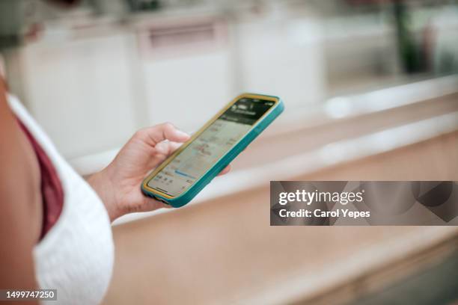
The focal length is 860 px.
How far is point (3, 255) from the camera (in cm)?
54.2
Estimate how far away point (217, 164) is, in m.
0.736
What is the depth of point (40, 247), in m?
0.651
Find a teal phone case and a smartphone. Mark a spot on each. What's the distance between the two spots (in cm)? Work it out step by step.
Teal phone case: at (222, 161), depth ≈ 73.4 cm
Smartphone: at (212, 149), depth ≈ 76.6 cm
Gap in the image plane ≈ 1.5 cm
Depth gap = 76.6 - 73.4 = 3.2 cm
Straight-line distance = sqrt(gap in the image plane^2 + depth gap^2) = sqrt(1.5^2 + 3.2^2) = 3.5 cm
